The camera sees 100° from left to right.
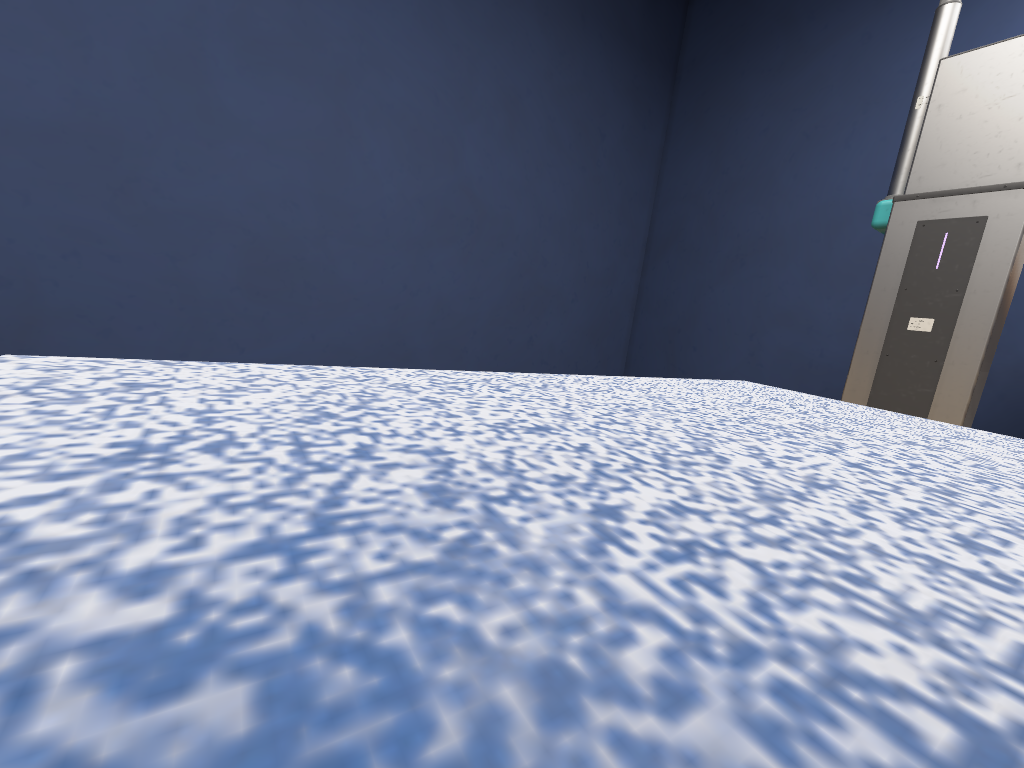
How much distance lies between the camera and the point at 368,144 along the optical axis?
2.076 m

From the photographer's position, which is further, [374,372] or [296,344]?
[296,344]

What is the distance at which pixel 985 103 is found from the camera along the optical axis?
1012mm

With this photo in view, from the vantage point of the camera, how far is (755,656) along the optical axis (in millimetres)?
52

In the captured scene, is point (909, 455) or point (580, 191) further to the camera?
point (580, 191)

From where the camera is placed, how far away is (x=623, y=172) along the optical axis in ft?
9.745

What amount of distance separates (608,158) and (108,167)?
2592 mm

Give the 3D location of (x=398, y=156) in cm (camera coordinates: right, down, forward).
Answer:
(-56.9, -114.1, 216.1)

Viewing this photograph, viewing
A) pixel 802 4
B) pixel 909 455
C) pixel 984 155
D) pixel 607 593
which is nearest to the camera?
pixel 607 593

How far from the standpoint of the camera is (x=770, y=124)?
2.509m

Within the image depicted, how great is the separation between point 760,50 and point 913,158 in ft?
6.749

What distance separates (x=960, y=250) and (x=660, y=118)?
100.40 inches

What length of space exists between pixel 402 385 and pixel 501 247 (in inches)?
99.85

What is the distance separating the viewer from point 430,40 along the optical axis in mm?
2128

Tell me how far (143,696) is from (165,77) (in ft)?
7.838

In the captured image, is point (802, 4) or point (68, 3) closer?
point (68, 3)

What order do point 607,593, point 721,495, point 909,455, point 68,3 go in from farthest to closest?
point 68,3 → point 909,455 → point 721,495 → point 607,593

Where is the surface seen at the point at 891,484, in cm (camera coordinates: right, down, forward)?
(11.6, 3.1, 13.2)

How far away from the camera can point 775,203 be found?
8.136ft

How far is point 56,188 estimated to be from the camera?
1557 mm

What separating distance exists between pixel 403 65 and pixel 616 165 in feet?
4.899

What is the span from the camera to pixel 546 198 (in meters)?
2.680

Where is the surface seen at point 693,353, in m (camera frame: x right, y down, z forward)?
(1.221, -0.205, 2.899)
